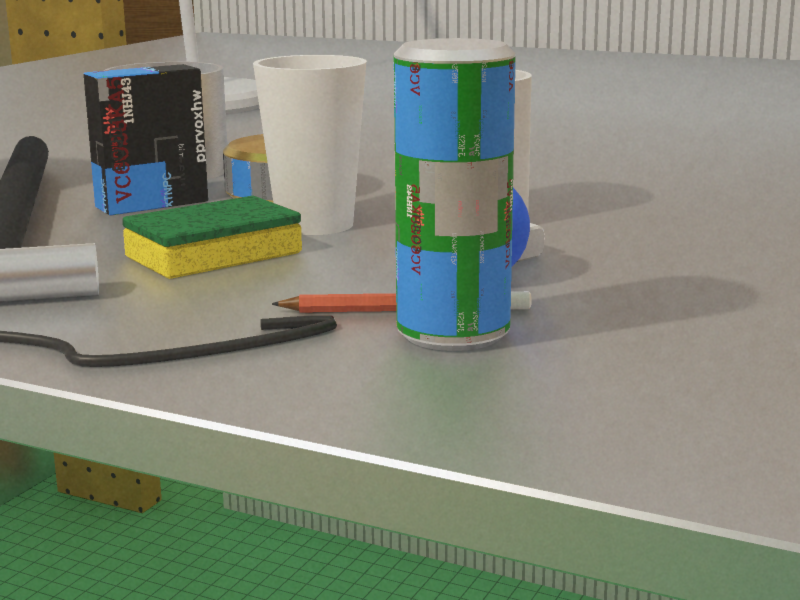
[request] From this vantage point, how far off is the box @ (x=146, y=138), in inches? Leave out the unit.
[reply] 31.5
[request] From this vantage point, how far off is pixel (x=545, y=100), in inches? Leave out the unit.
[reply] 48.2
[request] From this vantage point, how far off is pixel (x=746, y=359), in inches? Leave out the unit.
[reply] 21.5
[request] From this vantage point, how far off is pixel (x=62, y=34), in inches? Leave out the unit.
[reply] 74.1
